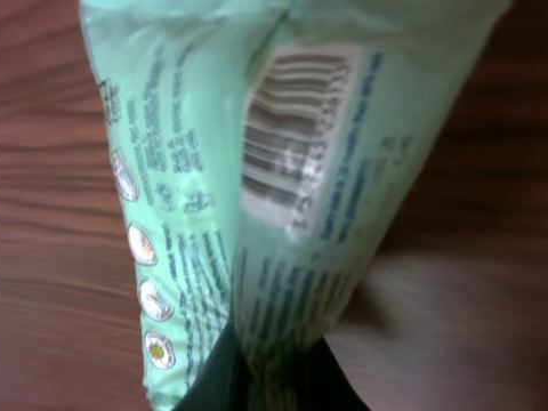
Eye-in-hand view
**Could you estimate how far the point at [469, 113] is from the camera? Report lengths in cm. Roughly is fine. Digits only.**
7

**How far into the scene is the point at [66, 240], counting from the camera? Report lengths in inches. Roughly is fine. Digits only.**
6

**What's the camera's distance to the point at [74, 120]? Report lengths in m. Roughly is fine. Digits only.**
0.11

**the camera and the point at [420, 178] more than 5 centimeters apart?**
Yep

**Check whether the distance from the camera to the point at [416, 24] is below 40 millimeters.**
Nope

